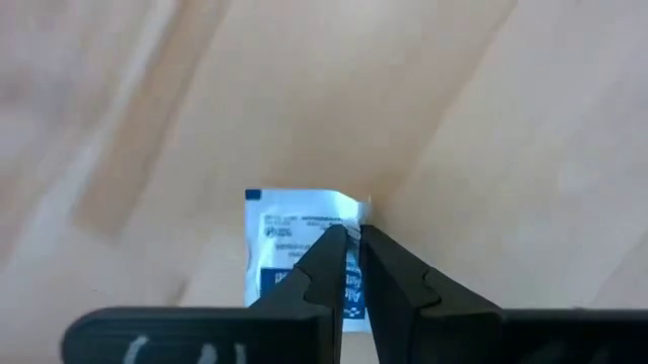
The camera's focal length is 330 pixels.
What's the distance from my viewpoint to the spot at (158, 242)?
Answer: 0.108 metres.
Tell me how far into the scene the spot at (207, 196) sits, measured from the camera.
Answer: 0.107 metres.
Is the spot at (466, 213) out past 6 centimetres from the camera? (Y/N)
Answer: Y.
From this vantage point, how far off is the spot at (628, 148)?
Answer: 0.118 metres.
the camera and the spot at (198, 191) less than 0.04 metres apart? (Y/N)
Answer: N.
